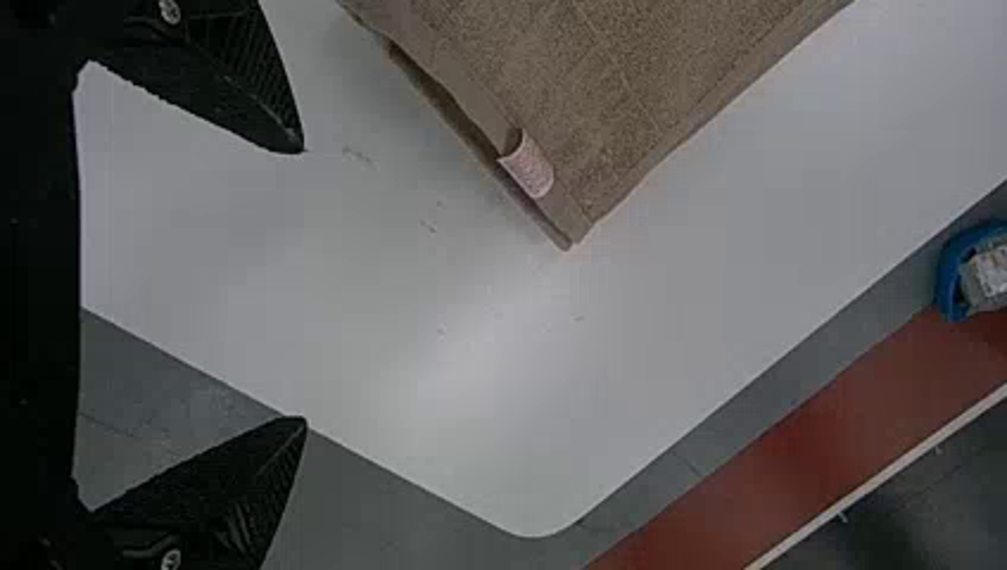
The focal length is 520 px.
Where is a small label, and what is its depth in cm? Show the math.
Pixel: (526, 165)
Edge pixels: (514, 180), (543, 155)
Apparent span = sqrt((543 - 514)^2 + (180 - 155)^2) = 38 px
Physical span: about 1.7 cm
Distance = focal length * physical span / apparent span = 520 * 1.7 / 38 = 23.3 cm
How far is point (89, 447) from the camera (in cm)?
119.0
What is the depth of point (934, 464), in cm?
242.1
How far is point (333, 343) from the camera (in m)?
0.275
